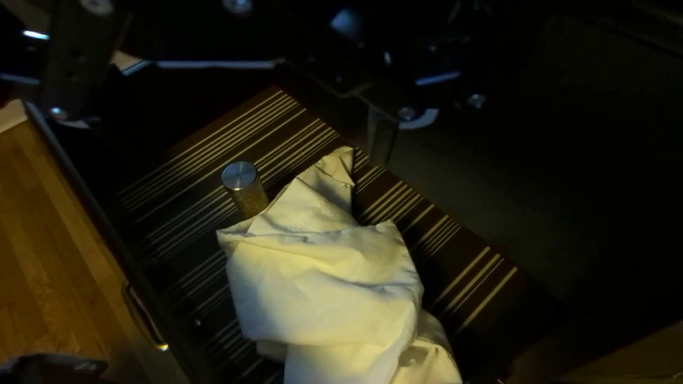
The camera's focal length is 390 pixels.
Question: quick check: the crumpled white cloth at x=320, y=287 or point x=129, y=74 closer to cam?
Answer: Going with the crumpled white cloth at x=320, y=287.

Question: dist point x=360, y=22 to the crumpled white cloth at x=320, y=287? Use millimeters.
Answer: Looks like 338 mm.

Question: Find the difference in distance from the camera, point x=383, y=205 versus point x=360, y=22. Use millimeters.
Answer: It's 445 mm farther away.

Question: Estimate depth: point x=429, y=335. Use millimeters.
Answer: Depth: 369 mm.

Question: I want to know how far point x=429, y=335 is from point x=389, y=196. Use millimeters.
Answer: Around 224 mm, point to point.

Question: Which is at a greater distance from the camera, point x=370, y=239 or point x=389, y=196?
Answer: Point x=389, y=196 is the farther one.

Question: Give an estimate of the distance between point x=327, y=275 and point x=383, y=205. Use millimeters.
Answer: Estimated: 168 mm.

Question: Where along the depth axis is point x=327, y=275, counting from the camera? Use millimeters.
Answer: Roughly 411 mm from the viewpoint.

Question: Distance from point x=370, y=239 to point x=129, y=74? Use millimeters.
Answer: They're about 416 mm apart.

